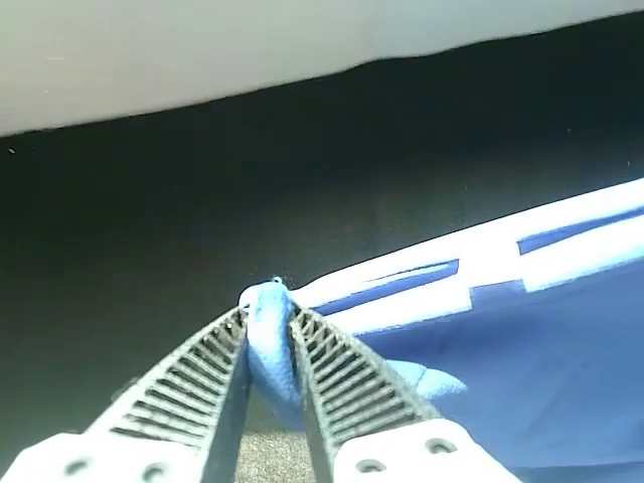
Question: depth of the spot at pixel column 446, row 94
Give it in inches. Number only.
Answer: 12.5

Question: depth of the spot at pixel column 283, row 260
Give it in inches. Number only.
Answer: 12.4

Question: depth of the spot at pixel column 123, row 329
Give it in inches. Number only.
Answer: 13.3

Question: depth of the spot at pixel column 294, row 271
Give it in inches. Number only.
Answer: 12.2

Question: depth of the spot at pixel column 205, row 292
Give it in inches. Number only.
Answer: 12.8

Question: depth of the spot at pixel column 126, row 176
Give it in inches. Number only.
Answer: 15.0

